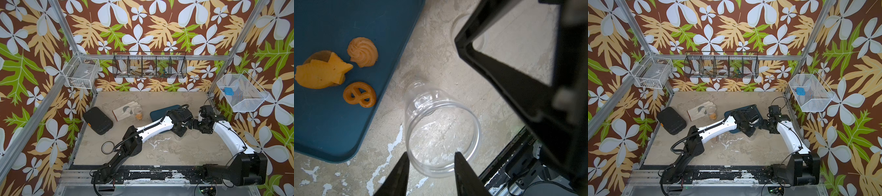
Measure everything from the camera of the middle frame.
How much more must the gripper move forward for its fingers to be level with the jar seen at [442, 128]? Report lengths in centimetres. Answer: About 10.2 cm, forward only.
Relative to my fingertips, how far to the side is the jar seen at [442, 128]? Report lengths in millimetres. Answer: Should be 20 mm right.
